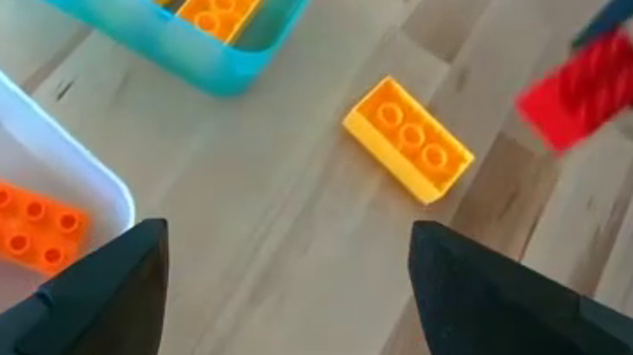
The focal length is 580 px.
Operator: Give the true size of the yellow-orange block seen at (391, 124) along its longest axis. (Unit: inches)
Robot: 2.6
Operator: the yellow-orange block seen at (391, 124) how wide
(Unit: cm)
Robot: 3.6
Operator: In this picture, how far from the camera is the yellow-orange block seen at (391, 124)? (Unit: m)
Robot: 0.310
